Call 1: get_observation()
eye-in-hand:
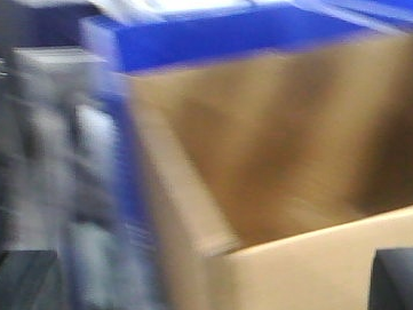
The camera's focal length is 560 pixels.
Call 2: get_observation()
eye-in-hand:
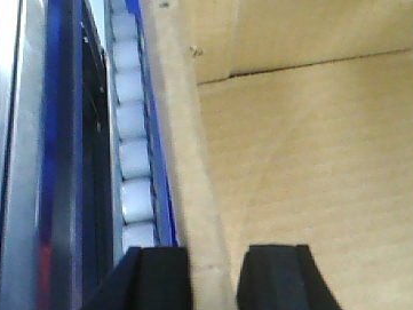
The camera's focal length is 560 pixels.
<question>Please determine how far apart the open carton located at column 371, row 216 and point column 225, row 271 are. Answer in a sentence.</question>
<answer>The 3D distance between the open carton located at column 371, row 216 and point column 225, row 271 comes to 222 mm.</answer>
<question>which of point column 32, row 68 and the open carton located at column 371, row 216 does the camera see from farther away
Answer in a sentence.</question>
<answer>Of point column 32, row 68 and the open carton located at column 371, row 216, the camera is farther from point column 32, row 68.</answer>
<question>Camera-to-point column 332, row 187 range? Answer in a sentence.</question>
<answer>The range from the camera to point column 332, row 187 is 313 mm.</answer>
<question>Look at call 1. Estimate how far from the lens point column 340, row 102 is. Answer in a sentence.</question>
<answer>The range from the camera to point column 340, row 102 is 559 mm.</answer>
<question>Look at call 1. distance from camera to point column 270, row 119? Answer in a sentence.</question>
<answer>Point column 270, row 119 is at a depth of 570 mm.</answer>
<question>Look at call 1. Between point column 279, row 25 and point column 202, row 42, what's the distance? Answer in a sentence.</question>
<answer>Going straight from point column 279, row 25 to point column 202, row 42 covers 109 mm.</answer>
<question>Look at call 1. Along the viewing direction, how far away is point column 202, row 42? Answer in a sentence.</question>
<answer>Measured from the camera, point column 202, row 42 is 687 mm away.</answer>
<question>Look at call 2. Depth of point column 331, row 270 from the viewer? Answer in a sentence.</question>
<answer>Looking through the camera, point column 331, row 270 is about 296 mm away.</answer>
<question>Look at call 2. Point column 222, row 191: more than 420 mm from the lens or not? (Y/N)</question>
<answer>N</answer>
